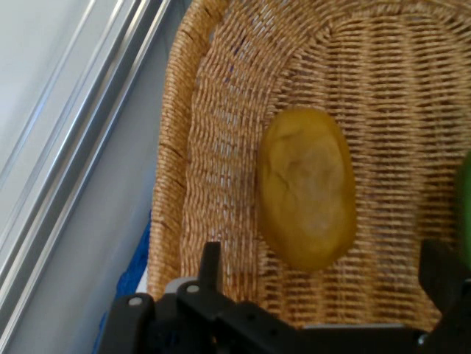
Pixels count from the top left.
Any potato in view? yes
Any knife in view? no
